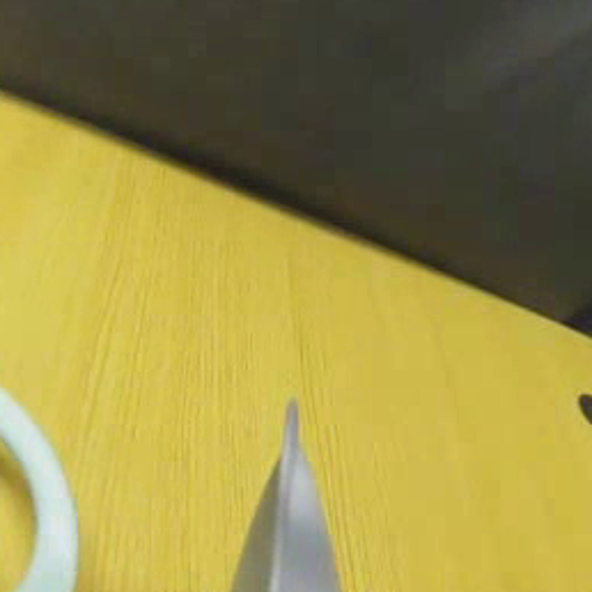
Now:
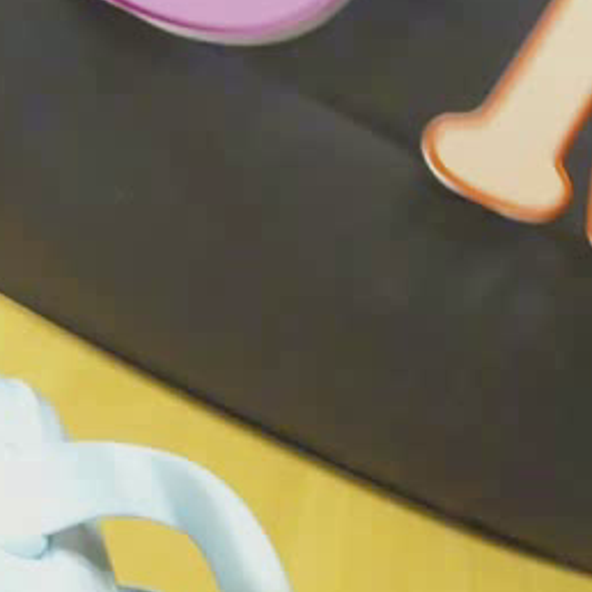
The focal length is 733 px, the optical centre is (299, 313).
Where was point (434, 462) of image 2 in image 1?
[222, 115]
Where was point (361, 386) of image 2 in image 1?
[117, 16]
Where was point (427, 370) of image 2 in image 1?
out of view
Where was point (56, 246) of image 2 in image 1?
out of view
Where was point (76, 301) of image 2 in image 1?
out of view
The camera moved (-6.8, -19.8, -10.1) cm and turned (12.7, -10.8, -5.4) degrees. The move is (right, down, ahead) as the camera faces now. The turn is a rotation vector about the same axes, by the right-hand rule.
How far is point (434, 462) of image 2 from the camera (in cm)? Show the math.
In image 1: (222, 115)
Lens distortion: too large to triangulate
Depth by eye: about 64.0 cm
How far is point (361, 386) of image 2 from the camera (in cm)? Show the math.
In image 1: (117, 16)
Lens distortion: too large to triangulate
Depth by eye: about 60.7 cm
